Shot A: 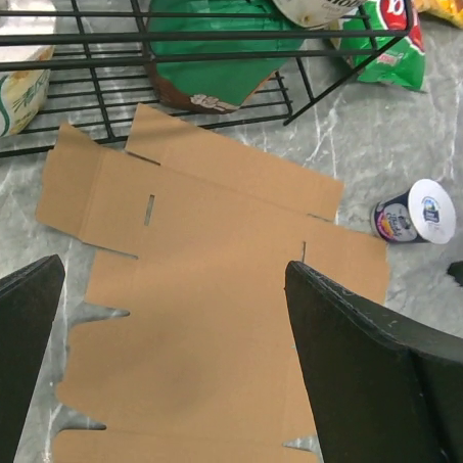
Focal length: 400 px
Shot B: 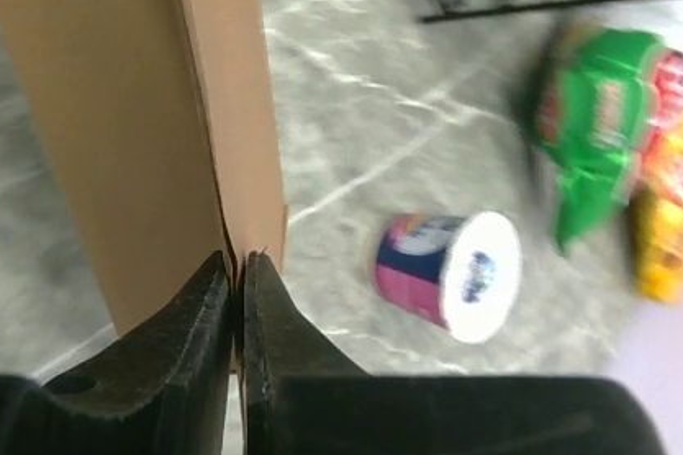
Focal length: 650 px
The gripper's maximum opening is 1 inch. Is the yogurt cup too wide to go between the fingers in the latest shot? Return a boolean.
true
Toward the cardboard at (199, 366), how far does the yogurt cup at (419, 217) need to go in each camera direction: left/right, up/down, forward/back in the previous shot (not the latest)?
left: 9.3 inches, then down: 5.4 inches, then back: 2.4 inches
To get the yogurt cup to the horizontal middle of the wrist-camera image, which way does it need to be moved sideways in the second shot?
left
